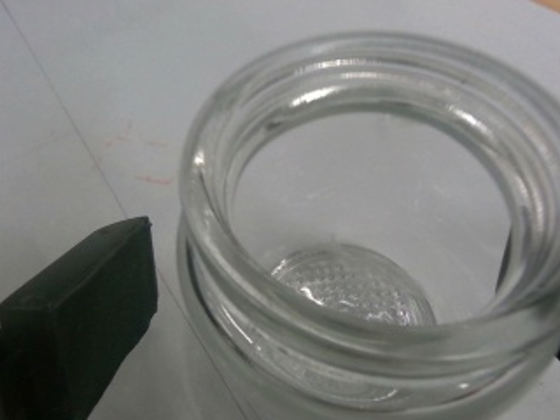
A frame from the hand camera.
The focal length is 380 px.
Judge whether the spot at pixel <485, 247> lies more than 7.5 cm away from the camera.
Answer:
yes
Depth of the spot at pixel <217, 371> from the viewer (cm)?
Answer:
12.7
Estimate depth: the spot at pixel <501, 237>. Answer in cm.
Answer:
16.6
How far is the spot at pixel <485, 247> away from the spot at pixel <144, 25> (cm)?
Answer:
25.1
Which is the more distant of the spot at pixel <417, 284> and the spot at pixel <266, 214>?
Answer:
spot at pixel <266, 214>
between the spot at pixel <198, 384> and the spot at pixel <144, 25> which is further from camera
Answer:
spot at pixel <144, 25>
How far apart are the spot at pixel <217, 371> and the spot at pixel <501, 237> in real space, point to point (cm)?
Answer:
13.3
Please estimate how far the spot at pixel <198, 384> lies from the spot at pixel <417, 284>. Answer in cm.
Answer:
9.0
